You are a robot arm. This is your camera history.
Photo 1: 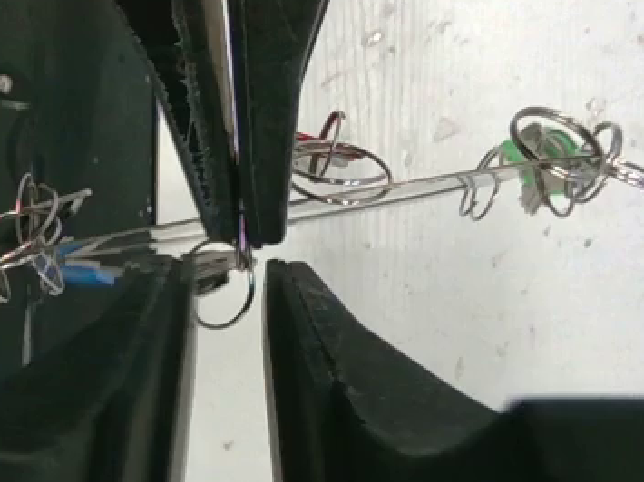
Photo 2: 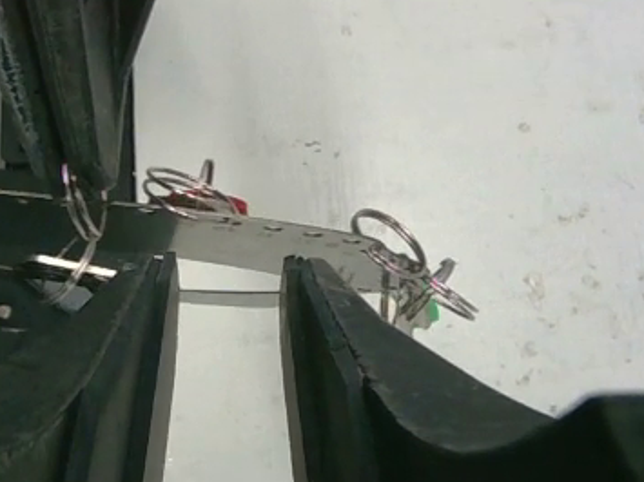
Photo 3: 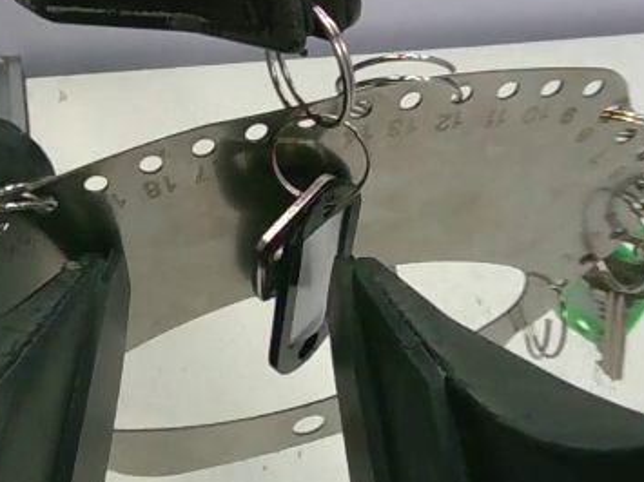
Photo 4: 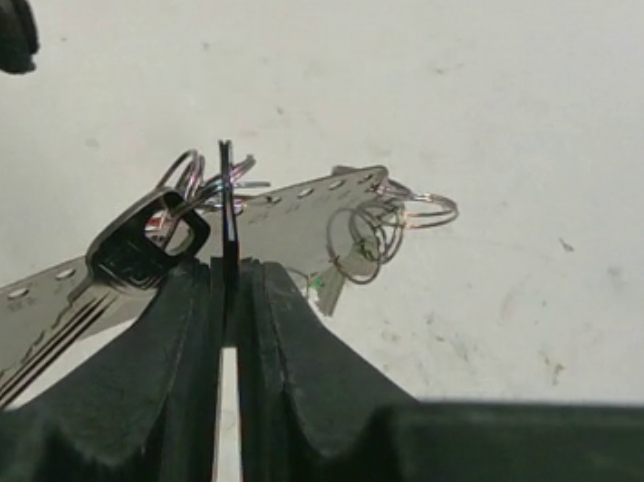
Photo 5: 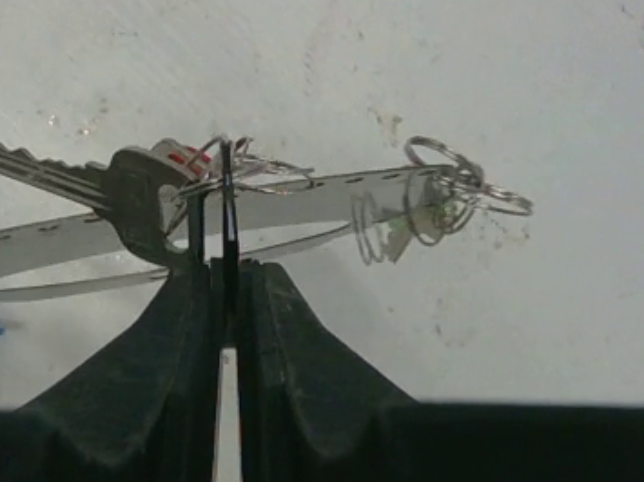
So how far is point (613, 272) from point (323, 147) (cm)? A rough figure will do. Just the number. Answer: 16
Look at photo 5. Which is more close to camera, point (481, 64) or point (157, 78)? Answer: point (157, 78)
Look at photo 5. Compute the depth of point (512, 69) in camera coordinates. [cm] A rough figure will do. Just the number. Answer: 39
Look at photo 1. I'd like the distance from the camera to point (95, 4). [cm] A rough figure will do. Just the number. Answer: 38
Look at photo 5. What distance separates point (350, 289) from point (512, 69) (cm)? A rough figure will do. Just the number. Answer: 14
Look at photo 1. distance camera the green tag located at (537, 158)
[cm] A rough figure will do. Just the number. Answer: 42
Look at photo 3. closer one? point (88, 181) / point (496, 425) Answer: point (496, 425)
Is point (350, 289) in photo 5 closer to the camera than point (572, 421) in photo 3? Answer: no
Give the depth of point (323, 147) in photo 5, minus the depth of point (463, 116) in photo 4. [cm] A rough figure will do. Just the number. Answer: -24
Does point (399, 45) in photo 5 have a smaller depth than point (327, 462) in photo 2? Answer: no
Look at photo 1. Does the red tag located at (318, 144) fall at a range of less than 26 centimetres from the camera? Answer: no
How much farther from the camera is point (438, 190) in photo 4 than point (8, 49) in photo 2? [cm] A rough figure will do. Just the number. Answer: 41
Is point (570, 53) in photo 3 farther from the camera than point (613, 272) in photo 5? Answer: yes
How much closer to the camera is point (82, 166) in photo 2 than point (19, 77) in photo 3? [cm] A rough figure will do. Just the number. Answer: 47
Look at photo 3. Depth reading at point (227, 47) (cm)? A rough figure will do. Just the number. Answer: 69
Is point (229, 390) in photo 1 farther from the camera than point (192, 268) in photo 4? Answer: yes
